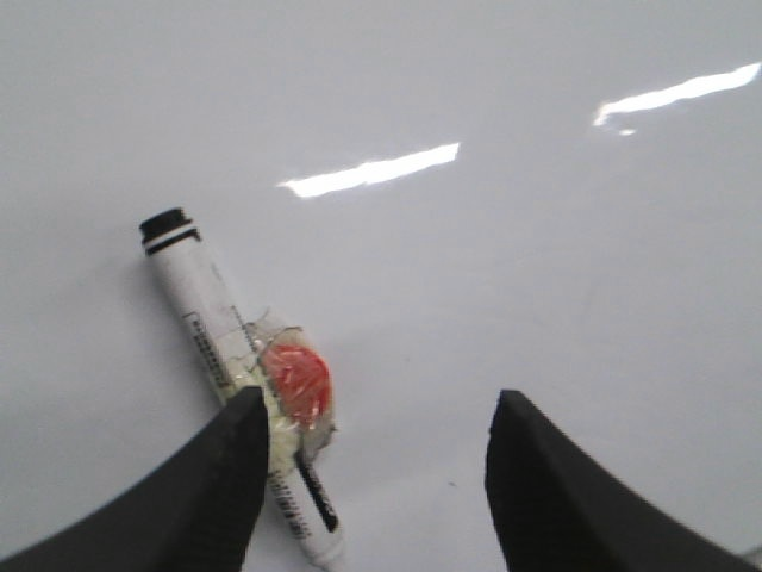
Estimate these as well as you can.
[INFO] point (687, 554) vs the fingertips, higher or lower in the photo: Lower.
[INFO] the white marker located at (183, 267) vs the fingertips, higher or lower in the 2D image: Higher.
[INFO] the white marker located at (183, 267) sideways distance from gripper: 5.4 cm left.
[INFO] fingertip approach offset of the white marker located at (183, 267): 5.7 cm.
